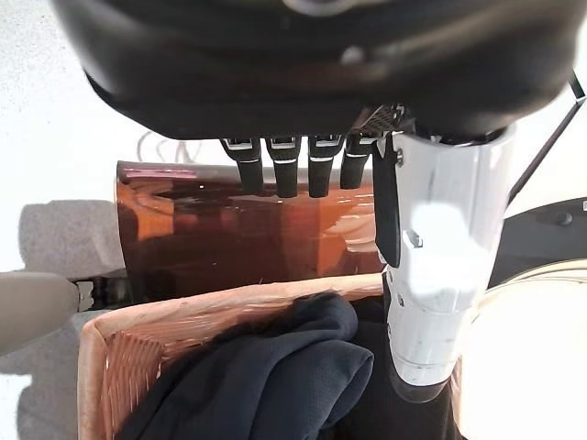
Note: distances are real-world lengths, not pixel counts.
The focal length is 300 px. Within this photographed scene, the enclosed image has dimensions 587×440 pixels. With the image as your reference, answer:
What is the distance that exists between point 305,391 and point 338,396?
1.7cm

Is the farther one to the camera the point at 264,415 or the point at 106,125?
the point at 106,125

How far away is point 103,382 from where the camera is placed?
0.147 metres

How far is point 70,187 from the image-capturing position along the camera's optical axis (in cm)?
38.4

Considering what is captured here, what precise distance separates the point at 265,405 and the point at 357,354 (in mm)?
51

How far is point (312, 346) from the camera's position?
0.151 m

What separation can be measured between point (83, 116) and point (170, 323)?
1.235ft

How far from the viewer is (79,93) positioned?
39.7 centimetres

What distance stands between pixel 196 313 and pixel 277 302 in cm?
4.5

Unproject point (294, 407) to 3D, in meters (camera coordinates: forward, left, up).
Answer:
(0.138, 0.003, -0.089)

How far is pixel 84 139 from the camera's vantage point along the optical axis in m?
0.394

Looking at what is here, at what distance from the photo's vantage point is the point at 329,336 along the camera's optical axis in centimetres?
15.6

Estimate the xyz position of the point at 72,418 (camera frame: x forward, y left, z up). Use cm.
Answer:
(37.4, 29.3, -25.9)

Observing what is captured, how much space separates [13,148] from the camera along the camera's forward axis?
1.205 ft

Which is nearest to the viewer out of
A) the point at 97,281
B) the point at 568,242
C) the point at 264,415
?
the point at 264,415

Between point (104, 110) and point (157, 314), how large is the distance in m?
0.379

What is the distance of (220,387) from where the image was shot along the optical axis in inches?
6.19

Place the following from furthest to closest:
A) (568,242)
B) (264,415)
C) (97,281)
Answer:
(97,281), (568,242), (264,415)

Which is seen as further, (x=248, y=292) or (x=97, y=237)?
(x=97, y=237)

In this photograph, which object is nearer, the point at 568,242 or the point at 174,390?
the point at 174,390

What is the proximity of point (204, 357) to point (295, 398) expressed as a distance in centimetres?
7.3

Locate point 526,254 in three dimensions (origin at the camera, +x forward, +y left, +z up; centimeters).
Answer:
(27.0, -20.7, -3.4)

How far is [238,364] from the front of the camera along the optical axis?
0.159m
